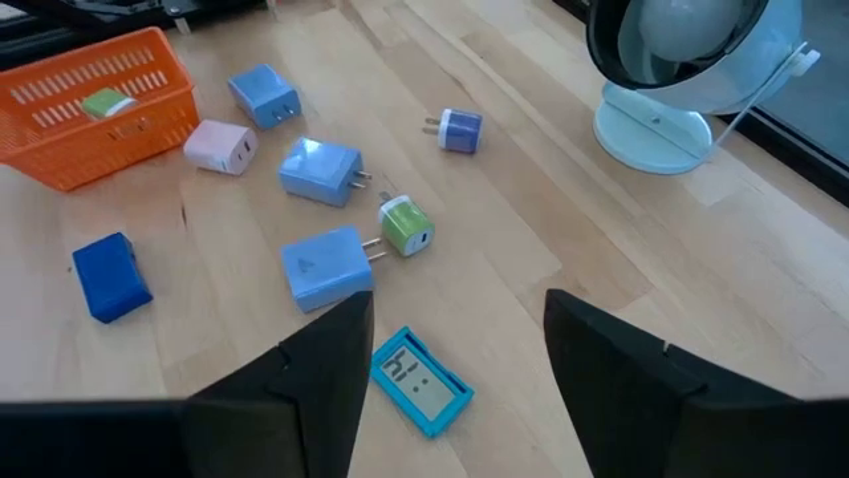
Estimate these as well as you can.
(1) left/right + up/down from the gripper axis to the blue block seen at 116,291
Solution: Left by 22.5 cm, down by 8.6 cm
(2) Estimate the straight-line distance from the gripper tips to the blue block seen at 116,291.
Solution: Roughly 29.5 cm
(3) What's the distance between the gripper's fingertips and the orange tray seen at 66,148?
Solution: Roughly 38.0 cm
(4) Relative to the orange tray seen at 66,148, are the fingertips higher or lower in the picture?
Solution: Lower
